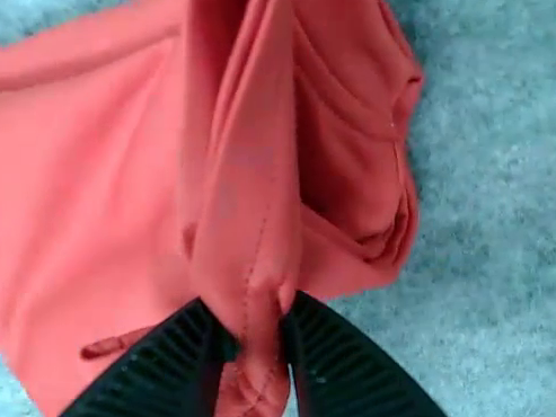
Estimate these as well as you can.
Operator: Please compute the straight-line distance between the surface at <487, 191> and the surface at <162, 215>.
Robot: about 11.6cm
Operator: distance from camera to the surface at <493, 228>?
Robot: about 19.4cm
Operator: What distance separates the surface at <26, 319> from the camera?
Robot: about 18.5cm
Operator: What's the range from the camera to the surface at <354, 351>?
Robot: about 9.9cm
Operator: How far does the surface at <27, 12> sit from the surface at <493, 228>?
Robot: about 17.8cm
Operator: How much distance separates the camera from the surface at <162, 215>?
Robot: about 16.7cm
Operator: Kindly provide the distance between the surface at <515, 135> and the surface at <26, 319>.
Robot: about 18.4cm
